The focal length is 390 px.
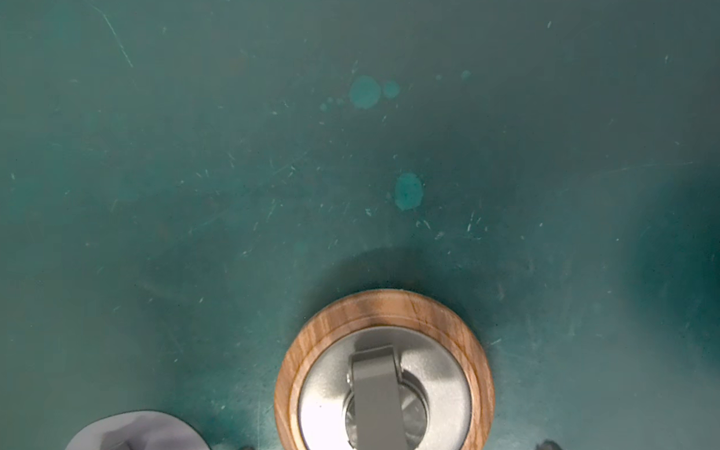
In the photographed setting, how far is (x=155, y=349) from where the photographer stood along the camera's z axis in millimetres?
192

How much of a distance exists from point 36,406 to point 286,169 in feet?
0.550

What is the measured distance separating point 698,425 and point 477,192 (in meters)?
0.138

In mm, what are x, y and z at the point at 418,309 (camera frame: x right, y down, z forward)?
(24, 32, 155)

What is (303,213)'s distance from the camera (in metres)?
0.180

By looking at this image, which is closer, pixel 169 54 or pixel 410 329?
pixel 410 329

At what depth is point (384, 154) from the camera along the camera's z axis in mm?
173

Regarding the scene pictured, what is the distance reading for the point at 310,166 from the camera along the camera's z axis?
178 mm

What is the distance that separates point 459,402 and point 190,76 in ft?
0.579

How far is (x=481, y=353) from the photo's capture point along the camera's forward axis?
156mm

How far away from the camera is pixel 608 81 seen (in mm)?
158

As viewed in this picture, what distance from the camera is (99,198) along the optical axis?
194mm

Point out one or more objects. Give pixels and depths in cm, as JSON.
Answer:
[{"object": "wood-ringed stand", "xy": [386, 303], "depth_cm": 15.6}]

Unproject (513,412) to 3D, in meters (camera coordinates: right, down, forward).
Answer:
(0.070, 0.080, 0.168)

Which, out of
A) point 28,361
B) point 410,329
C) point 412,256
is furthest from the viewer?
point 28,361

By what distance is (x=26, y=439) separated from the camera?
0.670 ft

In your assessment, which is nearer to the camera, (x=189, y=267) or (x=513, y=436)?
(x=513, y=436)

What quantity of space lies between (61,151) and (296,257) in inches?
4.71
